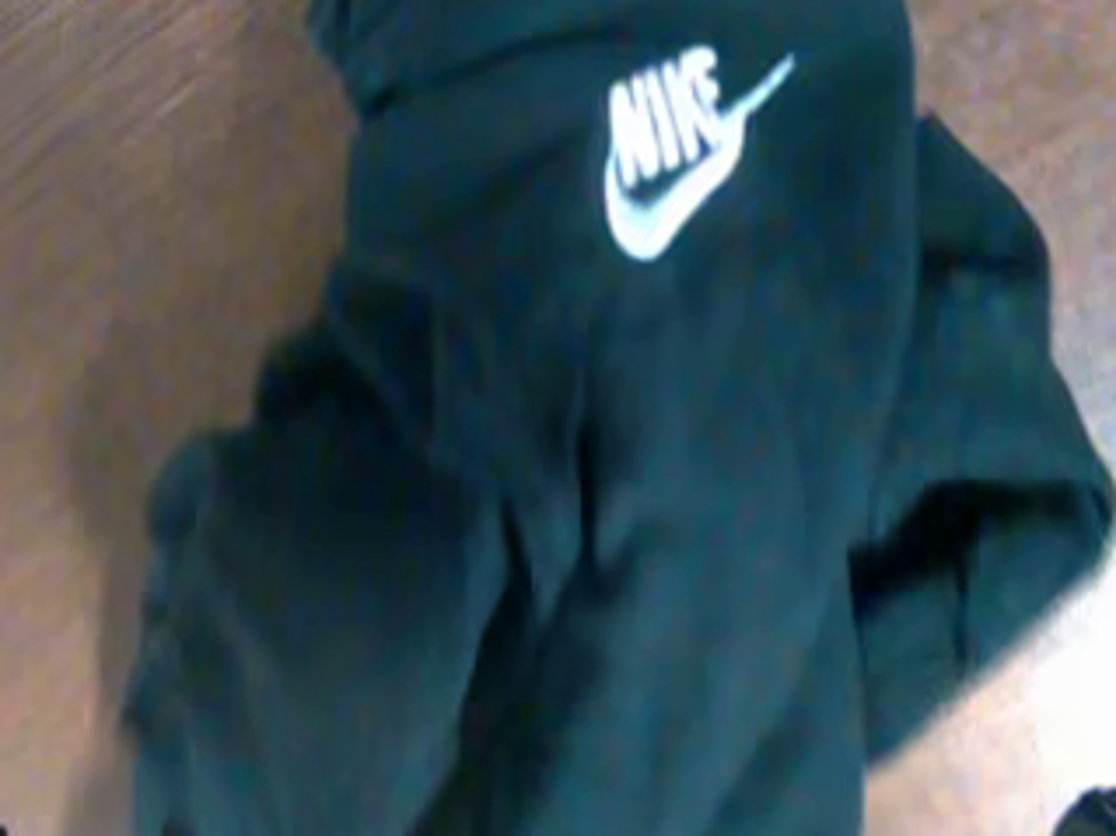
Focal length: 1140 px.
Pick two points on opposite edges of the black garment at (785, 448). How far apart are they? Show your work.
True size ≈ 13.7 cm
Opposite edges: (251, 425), (1097, 462)
Size in pixels = √((1097 - 251)² + (462 - 425)²) = 847 px
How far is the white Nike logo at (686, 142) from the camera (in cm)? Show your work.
True size ≈ 2.1 cm
Opposite edges: (610, 98), (734, 170)
Size in pixels = √((734 - 610)² + (170 - 98)²) = 143 px
Distance from the camera = focal length · true size / size in pixels = 1140 · 2.1 / 143 = 16.7 cm
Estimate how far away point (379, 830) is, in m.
0.172
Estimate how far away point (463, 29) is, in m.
0.175
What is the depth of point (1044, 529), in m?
0.180
